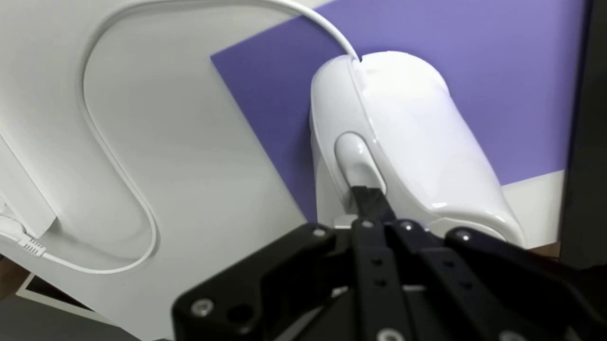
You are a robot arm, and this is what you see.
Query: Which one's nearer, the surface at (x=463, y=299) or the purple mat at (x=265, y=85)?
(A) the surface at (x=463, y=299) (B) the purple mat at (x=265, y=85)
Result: A
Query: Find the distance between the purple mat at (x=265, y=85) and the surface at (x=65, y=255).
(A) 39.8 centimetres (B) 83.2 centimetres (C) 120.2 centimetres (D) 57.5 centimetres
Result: A
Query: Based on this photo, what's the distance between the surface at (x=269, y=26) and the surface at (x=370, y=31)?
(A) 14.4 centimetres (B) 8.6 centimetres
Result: B
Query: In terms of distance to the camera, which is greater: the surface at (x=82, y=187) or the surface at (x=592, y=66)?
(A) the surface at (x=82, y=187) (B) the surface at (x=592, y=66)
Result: A
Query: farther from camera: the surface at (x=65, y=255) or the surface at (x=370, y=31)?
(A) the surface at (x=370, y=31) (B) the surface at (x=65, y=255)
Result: B
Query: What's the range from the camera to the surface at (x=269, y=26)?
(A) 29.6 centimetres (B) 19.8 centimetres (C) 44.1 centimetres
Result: A
